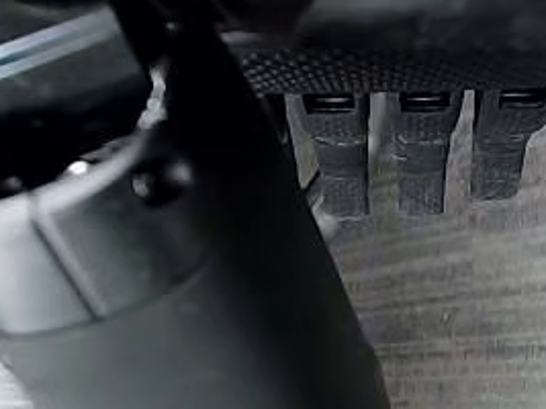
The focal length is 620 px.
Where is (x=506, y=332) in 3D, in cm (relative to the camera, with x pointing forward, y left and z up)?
(69.0, -27.5, -15.2)

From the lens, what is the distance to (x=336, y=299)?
68 mm

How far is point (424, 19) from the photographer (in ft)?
0.202

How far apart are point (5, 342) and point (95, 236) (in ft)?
0.050

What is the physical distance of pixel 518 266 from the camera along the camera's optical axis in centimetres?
68.5

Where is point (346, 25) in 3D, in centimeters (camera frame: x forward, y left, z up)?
(6.7, -0.8, 1.9)

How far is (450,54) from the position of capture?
0.269 ft

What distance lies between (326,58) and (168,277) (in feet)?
0.130

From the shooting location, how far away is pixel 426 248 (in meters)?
0.790

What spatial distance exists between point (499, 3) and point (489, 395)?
728mm

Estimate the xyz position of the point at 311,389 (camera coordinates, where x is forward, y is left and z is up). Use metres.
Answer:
(0.063, -0.004, -0.019)

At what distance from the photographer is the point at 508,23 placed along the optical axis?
6.1cm

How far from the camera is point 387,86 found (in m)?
0.092

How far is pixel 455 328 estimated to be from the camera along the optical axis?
0.745 meters

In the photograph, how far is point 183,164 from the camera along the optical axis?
5.4 centimetres

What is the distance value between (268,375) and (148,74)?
0.030 meters

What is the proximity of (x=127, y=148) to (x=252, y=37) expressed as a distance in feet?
0.088
